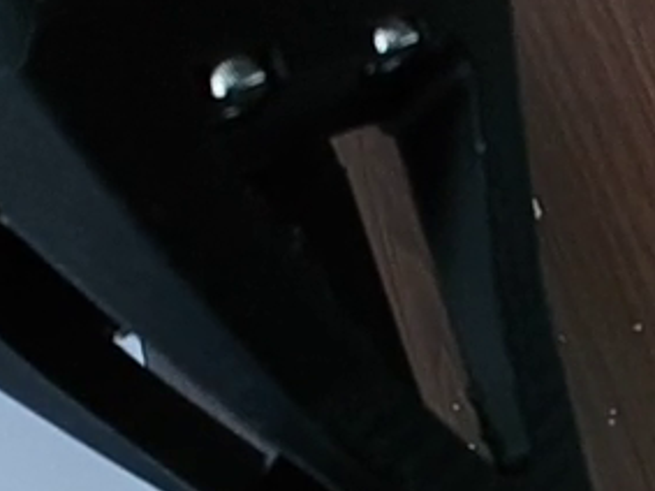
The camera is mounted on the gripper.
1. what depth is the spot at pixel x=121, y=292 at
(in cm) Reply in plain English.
It's 6.8 cm away.
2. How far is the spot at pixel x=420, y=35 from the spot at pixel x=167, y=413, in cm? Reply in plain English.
Around 5.4 cm.
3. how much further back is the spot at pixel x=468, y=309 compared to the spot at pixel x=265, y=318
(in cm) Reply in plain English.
2.1 cm farther.
